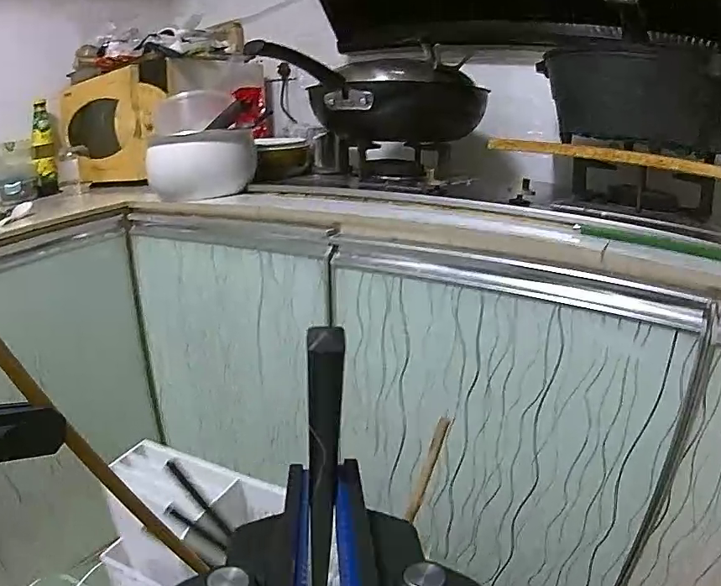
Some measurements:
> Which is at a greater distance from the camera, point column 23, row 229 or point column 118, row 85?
point column 118, row 85
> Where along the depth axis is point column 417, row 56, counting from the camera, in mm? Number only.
1090
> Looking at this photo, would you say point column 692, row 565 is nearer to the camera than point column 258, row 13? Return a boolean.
True
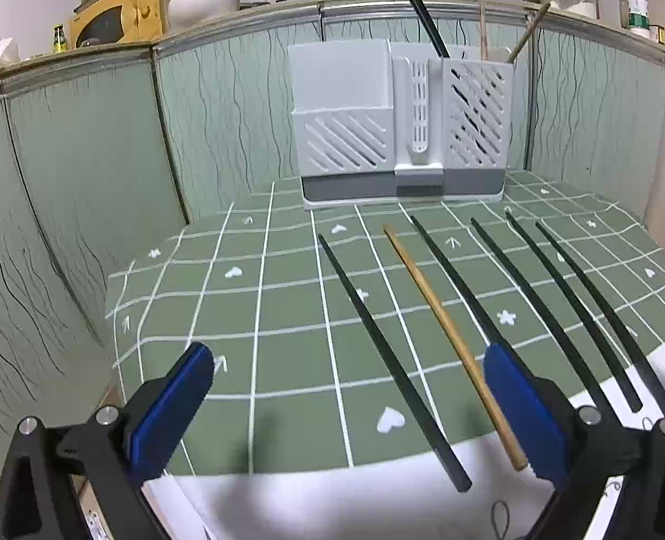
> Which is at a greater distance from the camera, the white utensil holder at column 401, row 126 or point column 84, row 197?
point column 84, row 197
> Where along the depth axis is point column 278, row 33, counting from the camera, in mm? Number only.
568
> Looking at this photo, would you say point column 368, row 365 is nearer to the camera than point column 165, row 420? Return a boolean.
False
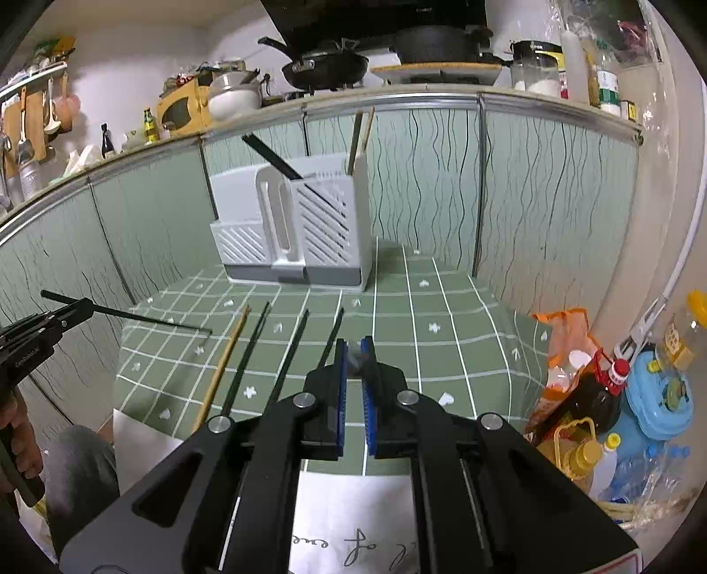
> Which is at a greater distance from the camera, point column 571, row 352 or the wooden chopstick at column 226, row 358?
point column 571, row 352
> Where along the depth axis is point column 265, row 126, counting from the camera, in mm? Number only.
670
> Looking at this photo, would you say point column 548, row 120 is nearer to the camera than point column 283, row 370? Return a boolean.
False
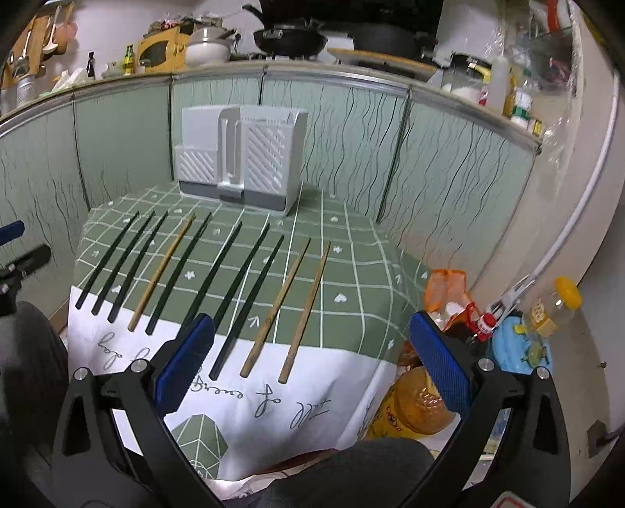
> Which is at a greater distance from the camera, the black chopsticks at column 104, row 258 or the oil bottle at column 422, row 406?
oil bottle
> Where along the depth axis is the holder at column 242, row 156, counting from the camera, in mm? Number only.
376
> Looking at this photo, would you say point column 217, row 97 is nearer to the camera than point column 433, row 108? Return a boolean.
False
